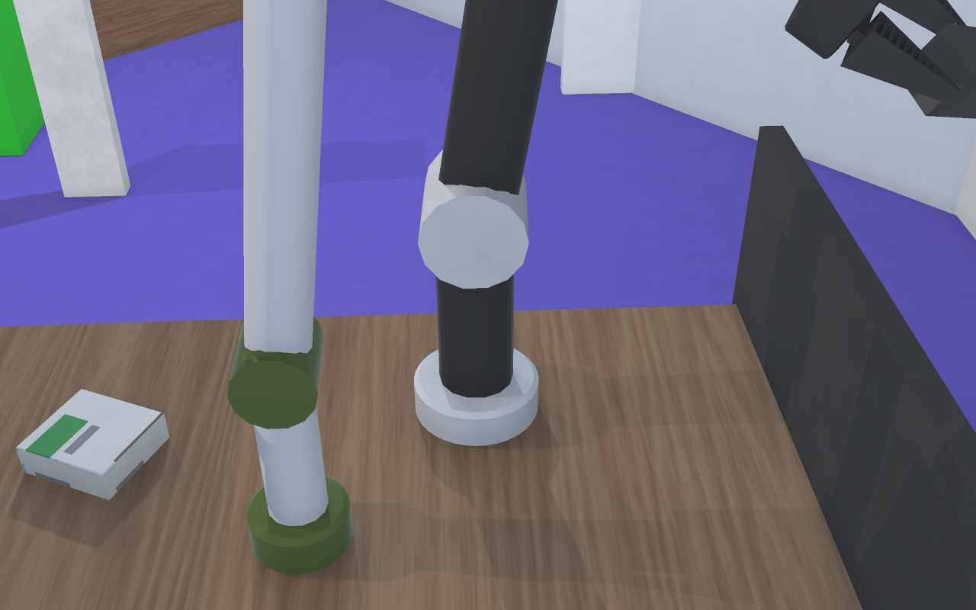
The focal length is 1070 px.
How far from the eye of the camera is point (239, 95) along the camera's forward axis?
312.2 centimetres

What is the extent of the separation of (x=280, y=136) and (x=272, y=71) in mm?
36

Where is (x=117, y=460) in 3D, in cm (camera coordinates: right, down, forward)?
(-27.4, 11.5, 79.2)

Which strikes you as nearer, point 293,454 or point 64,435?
point 293,454

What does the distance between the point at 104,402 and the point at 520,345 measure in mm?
349

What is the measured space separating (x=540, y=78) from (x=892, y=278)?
1836mm

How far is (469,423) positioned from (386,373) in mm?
123

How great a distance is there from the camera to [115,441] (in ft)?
2.650

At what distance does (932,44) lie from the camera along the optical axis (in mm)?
690

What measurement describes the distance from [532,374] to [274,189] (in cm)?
34.0

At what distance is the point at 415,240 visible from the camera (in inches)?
96.94

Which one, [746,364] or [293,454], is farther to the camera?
[746,364]

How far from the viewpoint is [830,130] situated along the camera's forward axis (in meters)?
2.702

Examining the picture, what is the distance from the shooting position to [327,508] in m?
0.739

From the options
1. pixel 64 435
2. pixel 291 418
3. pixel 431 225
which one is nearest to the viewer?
pixel 291 418

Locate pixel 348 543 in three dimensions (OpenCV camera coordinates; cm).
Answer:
(-9.8, 16.6, 74.9)

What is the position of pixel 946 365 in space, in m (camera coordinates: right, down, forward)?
(0.890, 0.118, 2.079)

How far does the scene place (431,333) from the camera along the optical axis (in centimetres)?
96.3

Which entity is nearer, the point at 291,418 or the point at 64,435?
the point at 291,418

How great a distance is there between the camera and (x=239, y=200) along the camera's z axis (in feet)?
8.580

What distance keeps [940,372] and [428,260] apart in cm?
160.8

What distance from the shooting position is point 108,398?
2.784 ft

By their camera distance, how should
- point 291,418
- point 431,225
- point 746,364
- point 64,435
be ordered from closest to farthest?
point 291,418 < point 431,225 < point 64,435 < point 746,364
